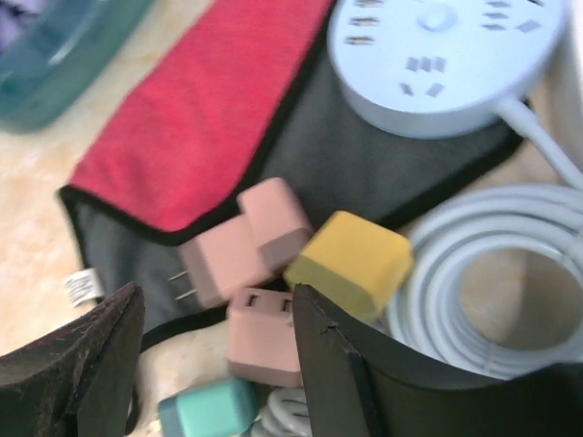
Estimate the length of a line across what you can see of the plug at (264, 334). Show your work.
Actual size ~ 5.0 cm
Opposite edges: (264, 290), (264, 383)
Apparent size = 383 - 290 = 93 px
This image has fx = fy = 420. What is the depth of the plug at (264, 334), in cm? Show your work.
Distance = focal length * actual size / apparent size = 420 * 5.0 / 93 = 22.6 cm
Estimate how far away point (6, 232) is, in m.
0.322
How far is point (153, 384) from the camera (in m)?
0.267
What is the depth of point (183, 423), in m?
0.214
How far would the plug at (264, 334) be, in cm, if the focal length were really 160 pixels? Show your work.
Distance = focal length * actual size / apparent size = 160 * 5.0 / 93 = 8.6 cm
